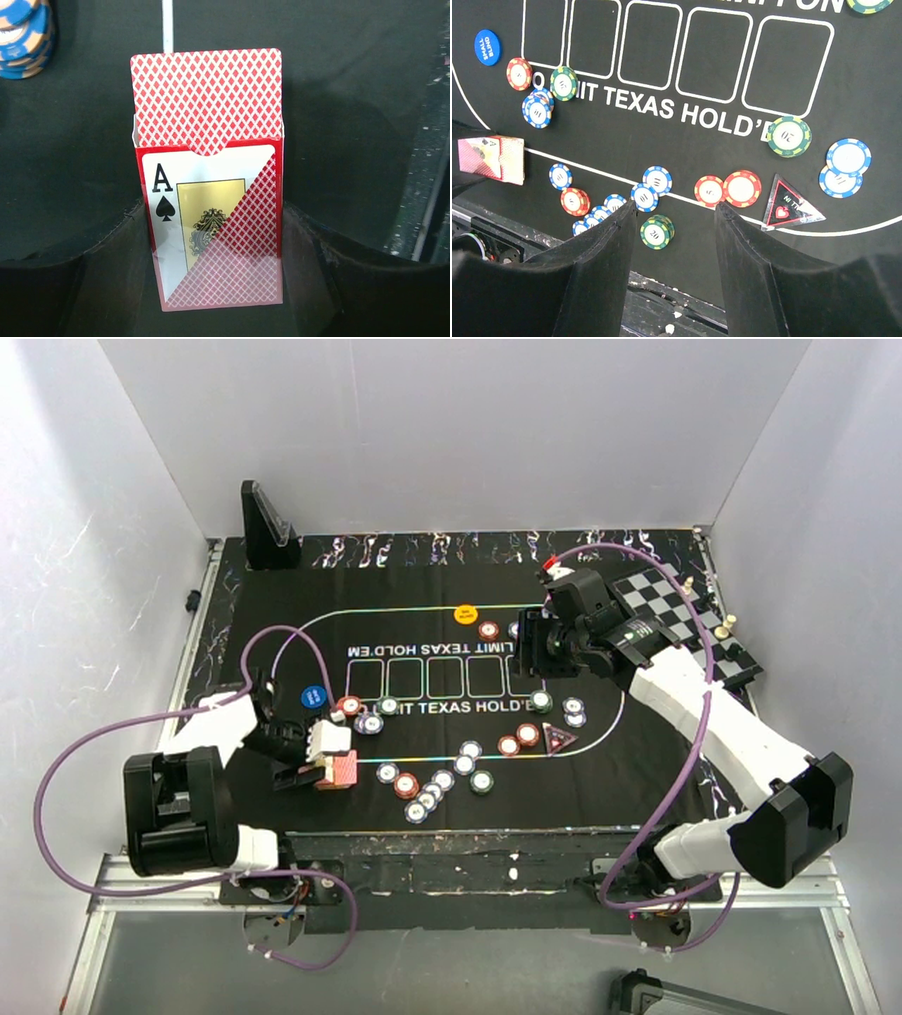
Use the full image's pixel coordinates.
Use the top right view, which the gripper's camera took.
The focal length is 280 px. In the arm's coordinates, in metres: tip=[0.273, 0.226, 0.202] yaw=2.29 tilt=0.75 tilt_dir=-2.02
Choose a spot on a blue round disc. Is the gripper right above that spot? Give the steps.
Blue round disc: at (486, 46)
Where the gripper would land: (730, 161)
Offset right in the image ≈ -0.360 m
Offset up in the image ≈ 0.152 m
Image right, in the arm's axes = (cos(yaw), sin(yaw)) = (cos(2.29), sin(2.29)) = (-0.659, 0.752)
Image up, in the arm's axes = (-sin(yaw), cos(yaw)) = (-0.752, -0.659)
Move = offset right × image right + offset up × image up = -0.360 × (-0.659, 0.752) + 0.152 × (-0.752, -0.659) = (0.123, -0.371) m
New position = tip + move = (0.273, 0.226) + (0.123, -0.371) = (0.396, -0.145) m
Distance to move = √(0.123² + (-0.371)²) = 0.391 m
Lined up (within 0.02 m)? 0.391 ≥ 0.02, so no
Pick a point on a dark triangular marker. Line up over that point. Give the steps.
Dark triangular marker: at (791, 207)
Where the gripper would land: (730, 161)
Offset right in the image ≈ 0.070 m
Offset up in the image ≈ -0.047 m
Image right, in the arm's axes = (cos(yaw), sin(yaw)) = (cos(2.29), sin(2.29)) = (-0.659, 0.752)
Image up, in the arm's axes = (-sin(yaw), cos(yaw)) = (-0.752, -0.659)
Move = offset right × image right + offset up × image up = 0.070 × (-0.659, 0.752) + (-0.047) × (-0.752, -0.659) = (-0.011, 0.084) m
New position = tip + move = (0.273, 0.226) + (-0.011, 0.084) = (0.262, 0.310) m
Distance to move = √((-0.011)² + 0.084²) = 0.085 m
Lined up before the move (within 0.02 m)? 0.085 ≥ 0.02, so no
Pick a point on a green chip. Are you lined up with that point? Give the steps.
Green chip: at (564, 83)
Where the gripper would land: (730, 161)
Offset right in the image ≈ -0.217 m
Offset up in the image ≈ 0.094 m
Image right, in the arm's axes = (cos(yaw), sin(yaw)) = (cos(2.29), sin(2.29)) = (-0.659, 0.752)
Image up, in the arm's axes = (-sin(yaw), cos(yaw)) = (-0.752, -0.659)
Move = offset right × image right + offset up × image up = -0.217 × (-0.659, 0.752) + 0.094 × (-0.752, -0.659) = (0.072, -0.225) m
New position = tip + move = (0.273, 0.226) + (0.072, -0.225) = (0.345, 0.001) m
Distance to move = √(0.072² + (-0.225)²) = 0.236 m
Lined up (within 0.02 m)? 0.236 ≥ 0.02, so no
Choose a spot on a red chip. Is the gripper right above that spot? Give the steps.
Red chip: at (519, 73)
Where the gripper would land: (730, 161)
Offset right in the image ≈ -0.288 m
Offset up in the image ≈ 0.110 m
Image right, in the arm's axes = (cos(yaw), sin(yaw)) = (cos(2.29), sin(2.29)) = (-0.659, 0.752)
Image up, in the arm's axes = (-sin(yaw), cos(yaw)) = (-0.752, -0.659)
Move = offset right × image right + offset up × image up = -0.288 × (-0.659, 0.752) + 0.110 × (-0.752, -0.659) = (0.107, -0.289) m
New position = tip + move = (0.273, 0.226) + (0.107, -0.289) = (0.380, -0.063) m
Distance to move = √(0.107² + (-0.289)²) = 0.308 m
Lined up (within 0.02 m)? 0.308 ≥ 0.02, so no
